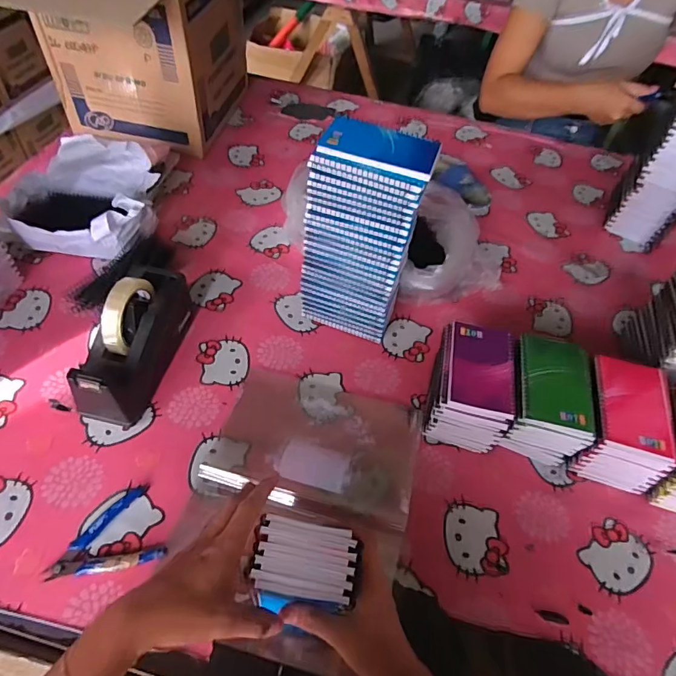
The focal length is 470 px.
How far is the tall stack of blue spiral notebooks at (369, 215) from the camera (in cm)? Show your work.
Edge pixels: (380, 125), (321, 324)
True span ≈ 28.9 cm
Apparent span = √((380 − 321)² + (324 − 125)²) = 208 px
Distance from the camera = focal length × true span / apparent span = 470 × 28.9 / 208 = 65.3 cm
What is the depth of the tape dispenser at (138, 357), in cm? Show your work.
Edge pixels: (167, 269), (89, 419)
True span ≈ 22.2 cm
Apparent span = √((167 − 89)² + (419 − 269)²) = 169 px
Distance from the camera = focal length × true span / apparent span = 470 × 22.2 / 169 = 61.7 cm
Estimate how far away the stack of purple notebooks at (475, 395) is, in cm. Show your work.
Edge pixels: (469, 324), (469, 451)
True span ≈ 17.0 cm
Apparent span = 451 − 324 = 127 px
Distance from the camera = focal length × true span / apparent span = 470 × 17.0 / 127 = 62.9 cm
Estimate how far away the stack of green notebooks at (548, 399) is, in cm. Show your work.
Edge pixels: (548, 337), (548, 465)
True span ≈ 16.8 cm
Apparent span = 465 − 337 = 128 px
Distance from the camera = focal length × true span / apparent span = 470 × 16.8 / 128 = 61.7 cm
